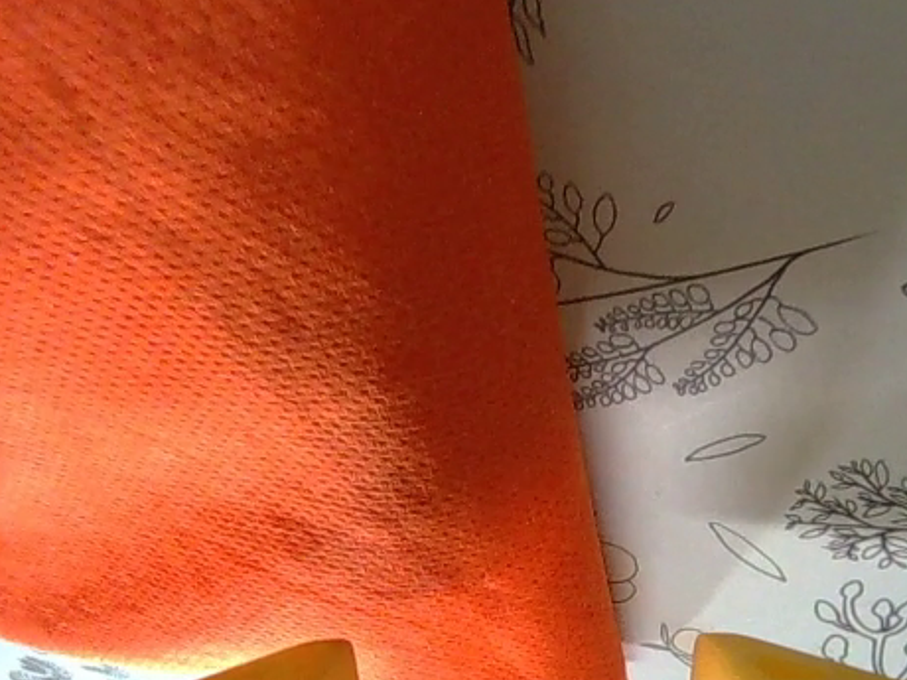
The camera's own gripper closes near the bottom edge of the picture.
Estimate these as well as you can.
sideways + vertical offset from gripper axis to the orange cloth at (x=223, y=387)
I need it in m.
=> 0.038 m to the left / 0.030 m up
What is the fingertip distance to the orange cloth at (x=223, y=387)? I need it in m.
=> approx 0.052 m
